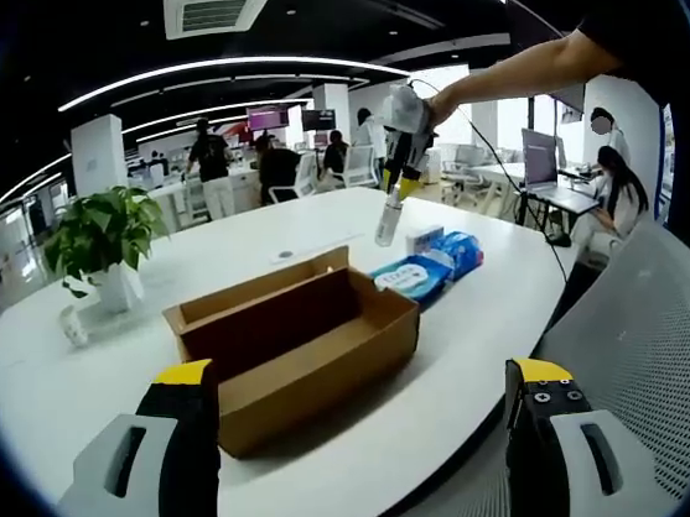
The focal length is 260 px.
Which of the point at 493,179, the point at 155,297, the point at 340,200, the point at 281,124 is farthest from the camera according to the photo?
the point at 281,124

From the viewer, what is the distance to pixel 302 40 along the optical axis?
3.216 metres

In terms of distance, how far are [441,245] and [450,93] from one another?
323 mm

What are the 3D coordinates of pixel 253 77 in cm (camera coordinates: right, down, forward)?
(-209.3, -392.1, 447.0)

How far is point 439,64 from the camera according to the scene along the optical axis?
422.0 centimetres

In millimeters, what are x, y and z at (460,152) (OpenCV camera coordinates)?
(2070, -1917, 4140)

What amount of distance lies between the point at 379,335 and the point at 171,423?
246mm

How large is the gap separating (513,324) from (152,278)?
900 millimetres

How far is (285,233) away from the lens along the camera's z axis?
85.9 centimetres

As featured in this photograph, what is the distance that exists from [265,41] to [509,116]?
455.0cm

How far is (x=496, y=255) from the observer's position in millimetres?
599

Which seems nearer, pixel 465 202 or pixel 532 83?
pixel 532 83

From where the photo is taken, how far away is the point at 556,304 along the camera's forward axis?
0.390m

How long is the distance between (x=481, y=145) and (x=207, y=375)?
5.517 m

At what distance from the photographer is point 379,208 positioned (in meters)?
1.034

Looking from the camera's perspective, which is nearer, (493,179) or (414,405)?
(414,405)

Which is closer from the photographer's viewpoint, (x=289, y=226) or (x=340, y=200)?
(x=289, y=226)

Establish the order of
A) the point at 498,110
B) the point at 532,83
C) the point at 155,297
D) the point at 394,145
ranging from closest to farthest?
the point at 532,83, the point at 394,145, the point at 155,297, the point at 498,110

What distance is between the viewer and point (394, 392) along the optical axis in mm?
301

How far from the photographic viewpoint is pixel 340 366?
0.257 metres

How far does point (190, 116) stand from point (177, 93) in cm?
107.9

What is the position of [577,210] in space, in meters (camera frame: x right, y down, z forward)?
(0.761, -0.150, 0.594)

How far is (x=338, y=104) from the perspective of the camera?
627.4 cm
